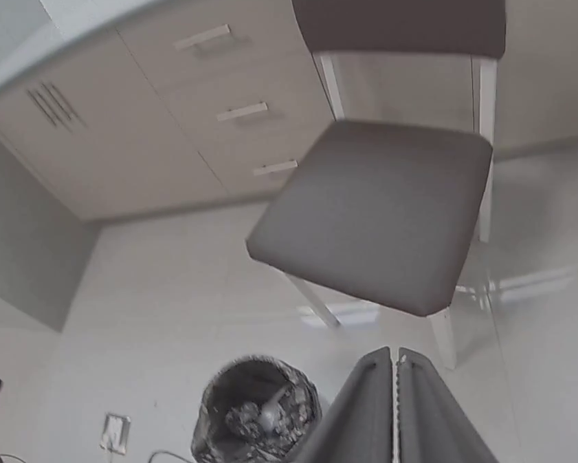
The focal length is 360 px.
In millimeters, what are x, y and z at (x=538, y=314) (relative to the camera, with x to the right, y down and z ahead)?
(607, 236, 754)

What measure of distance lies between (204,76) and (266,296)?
655mm

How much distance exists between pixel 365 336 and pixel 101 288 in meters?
1.095

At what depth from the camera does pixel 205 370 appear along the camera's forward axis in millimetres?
1076

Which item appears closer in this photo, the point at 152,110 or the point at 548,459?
the point at 548,459

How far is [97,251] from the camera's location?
159.7 centimetres

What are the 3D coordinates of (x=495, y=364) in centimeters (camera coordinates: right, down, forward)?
(47.2, 34.2, 75.2)

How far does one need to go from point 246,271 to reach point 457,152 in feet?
2.678

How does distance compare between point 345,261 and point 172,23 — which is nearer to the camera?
point 345,261

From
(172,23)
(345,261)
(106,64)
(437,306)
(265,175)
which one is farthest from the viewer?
(265,175)

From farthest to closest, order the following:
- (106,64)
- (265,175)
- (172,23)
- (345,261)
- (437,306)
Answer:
(265,175)
(106,64)
(172,23)
(345,261)
(437,306)

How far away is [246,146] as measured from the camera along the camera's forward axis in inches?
41.68

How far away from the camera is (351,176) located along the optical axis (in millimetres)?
656

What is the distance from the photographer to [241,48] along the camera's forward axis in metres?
0.781

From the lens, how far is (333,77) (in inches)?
27.70

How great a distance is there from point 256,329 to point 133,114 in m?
0.713

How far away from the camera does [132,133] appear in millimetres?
1068

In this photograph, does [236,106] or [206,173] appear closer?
[236,106]

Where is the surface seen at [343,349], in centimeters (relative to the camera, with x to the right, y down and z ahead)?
(13.4, 31.5, 94.5)

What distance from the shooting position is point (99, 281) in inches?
58.31

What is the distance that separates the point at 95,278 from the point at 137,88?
910mm

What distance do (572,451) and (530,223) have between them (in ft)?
2.039

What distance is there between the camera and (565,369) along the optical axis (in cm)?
66.6
